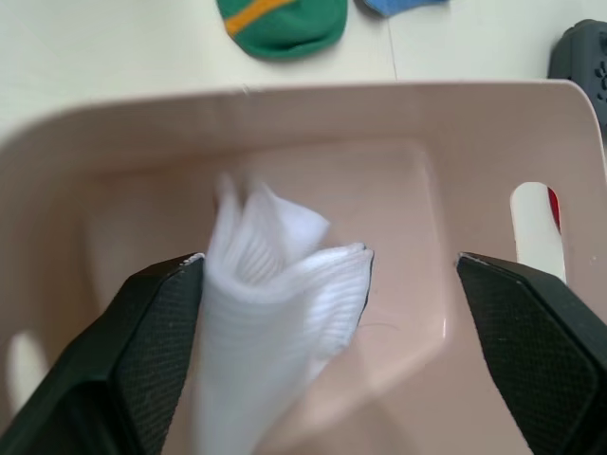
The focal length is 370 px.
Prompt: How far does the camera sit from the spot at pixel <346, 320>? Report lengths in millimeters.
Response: 153 millimeters

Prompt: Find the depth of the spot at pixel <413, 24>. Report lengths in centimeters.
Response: 24.4 centimeters

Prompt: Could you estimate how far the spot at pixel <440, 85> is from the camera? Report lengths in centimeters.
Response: 13.3 centimeters

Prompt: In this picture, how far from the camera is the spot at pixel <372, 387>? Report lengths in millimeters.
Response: 219 millimeters

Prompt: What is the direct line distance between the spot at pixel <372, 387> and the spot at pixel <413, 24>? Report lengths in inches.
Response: 9.2 inches

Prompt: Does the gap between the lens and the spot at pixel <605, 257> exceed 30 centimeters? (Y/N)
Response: N

